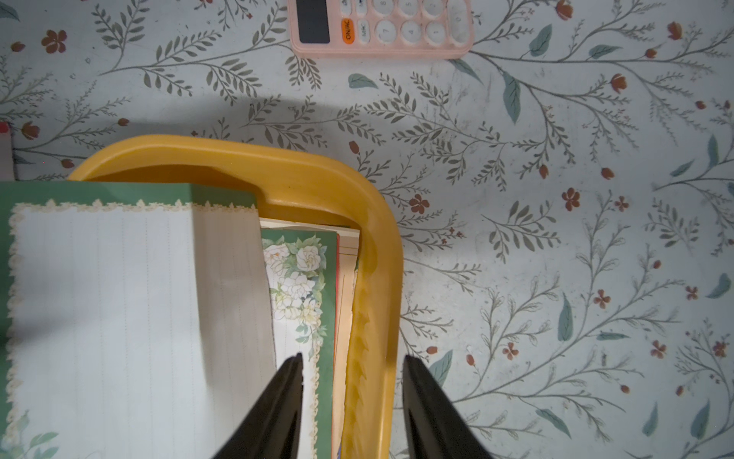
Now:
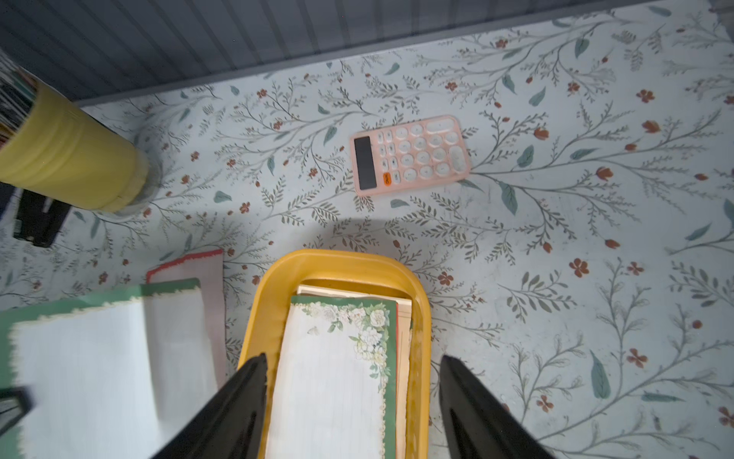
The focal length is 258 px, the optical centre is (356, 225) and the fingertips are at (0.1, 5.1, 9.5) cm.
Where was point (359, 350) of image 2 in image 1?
[279, 307]
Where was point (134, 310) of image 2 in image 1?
out of view
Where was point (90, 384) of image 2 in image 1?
out of view
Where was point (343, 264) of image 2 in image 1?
[261, 174]
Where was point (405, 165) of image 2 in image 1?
[379, 12]
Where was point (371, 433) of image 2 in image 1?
[303, 413]
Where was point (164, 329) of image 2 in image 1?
out of view
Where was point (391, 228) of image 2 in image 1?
[347, 121]
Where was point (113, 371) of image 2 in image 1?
out of view
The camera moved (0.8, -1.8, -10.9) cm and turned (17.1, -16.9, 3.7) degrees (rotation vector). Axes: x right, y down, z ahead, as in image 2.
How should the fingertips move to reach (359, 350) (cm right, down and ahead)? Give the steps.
In image 1: (279, 307)
Lens distortion: small, but non-square pixels can throw off triangulation
Depth by eye ≈ 26.2 cm
Right of the camera ≈ 0.2 cm
Down from the camera ≈ 11.8 cm
From the fingertips = (right, down, depth) - fingertips = (0.2, 11.8, 26.2) - (0.1, 5.1, 9.5) = (0.1, 6.7, 16.7) cm
Would the fingertips close on that exact spot? no
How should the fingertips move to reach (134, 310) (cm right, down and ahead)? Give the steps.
In image 1: out of view, so can't triangulate
Depth by eye ≈ 18.1 cm
Right of the camera ≈ -15.6 cm
Down from the camera ≈ 5.6 cm
From the fingertips = (right, down, depth) - fingertips = (-15.6, 5.6, 18.1) - (0.1, 5.1, 9.5) = (-15.7, 0.5, 8.6) cm
Would the fingertips close on that exact spot? no
